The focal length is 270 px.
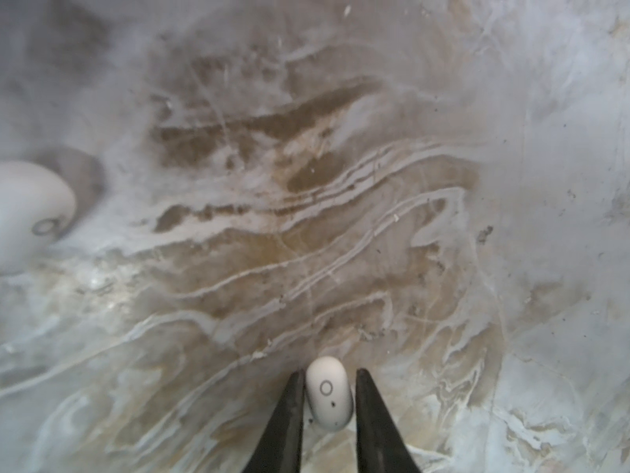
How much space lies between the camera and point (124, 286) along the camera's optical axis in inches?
2.94

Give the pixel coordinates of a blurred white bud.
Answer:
(12,213)

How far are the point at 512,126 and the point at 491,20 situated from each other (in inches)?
1.49

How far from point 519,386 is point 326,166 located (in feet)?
0.53

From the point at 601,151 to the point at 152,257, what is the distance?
0.20 m

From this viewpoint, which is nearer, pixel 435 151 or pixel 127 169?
pixel 127 169

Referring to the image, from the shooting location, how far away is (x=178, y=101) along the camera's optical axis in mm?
69

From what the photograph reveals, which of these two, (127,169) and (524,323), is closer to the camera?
(127,169)

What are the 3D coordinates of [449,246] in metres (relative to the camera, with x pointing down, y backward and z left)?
(0.004, -0.107, -0.056)

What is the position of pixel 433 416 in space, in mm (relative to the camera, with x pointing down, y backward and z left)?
(82, -127, -58)

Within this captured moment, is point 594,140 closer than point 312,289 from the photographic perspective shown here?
No

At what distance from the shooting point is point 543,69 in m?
0.10

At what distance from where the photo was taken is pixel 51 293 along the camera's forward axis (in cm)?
7.0

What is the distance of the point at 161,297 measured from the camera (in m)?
0.08

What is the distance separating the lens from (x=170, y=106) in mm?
69

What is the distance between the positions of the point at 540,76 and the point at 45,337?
0.611 feet

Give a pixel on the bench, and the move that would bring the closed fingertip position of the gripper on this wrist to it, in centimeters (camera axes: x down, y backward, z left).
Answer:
(368, 205), offset (-5.9, 0.3, -1.4)

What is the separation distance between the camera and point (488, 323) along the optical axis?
12.5cm

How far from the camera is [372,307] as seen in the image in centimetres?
10.2
